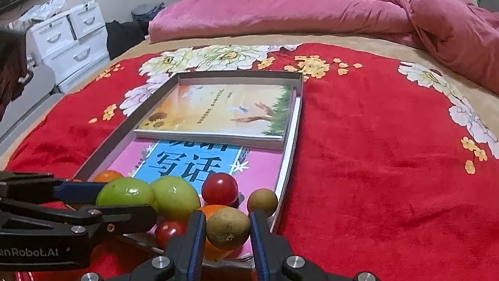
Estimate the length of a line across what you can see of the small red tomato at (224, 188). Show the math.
Real size ≈ 3.1 cm
Edge pixels: (202, 186), (238, 190)
Size in the image = √((238 - 202)² + (190 - 186)²) = 36 px
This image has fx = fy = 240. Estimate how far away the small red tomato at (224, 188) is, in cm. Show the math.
Distance from the camera = focal length × real size / size in the image = 240 × 3.1 / 36 = 20.7 cm
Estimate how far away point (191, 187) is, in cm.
19.4
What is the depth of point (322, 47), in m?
0.424
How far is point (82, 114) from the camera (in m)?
0.406
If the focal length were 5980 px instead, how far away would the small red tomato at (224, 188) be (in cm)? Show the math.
Distance from the camera = focal length × real size / size in the image = 5980 × 3.1 / 36 = 514.9 cm
